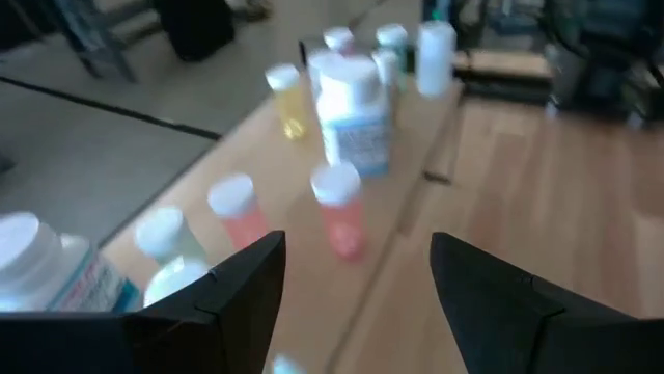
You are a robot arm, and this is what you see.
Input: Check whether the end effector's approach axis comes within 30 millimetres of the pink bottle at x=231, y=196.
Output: No
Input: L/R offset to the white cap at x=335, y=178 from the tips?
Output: Left by 10 millimetres
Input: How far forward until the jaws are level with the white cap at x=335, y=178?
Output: 76 millimetres
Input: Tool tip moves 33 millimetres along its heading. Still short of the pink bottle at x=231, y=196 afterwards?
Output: Yes
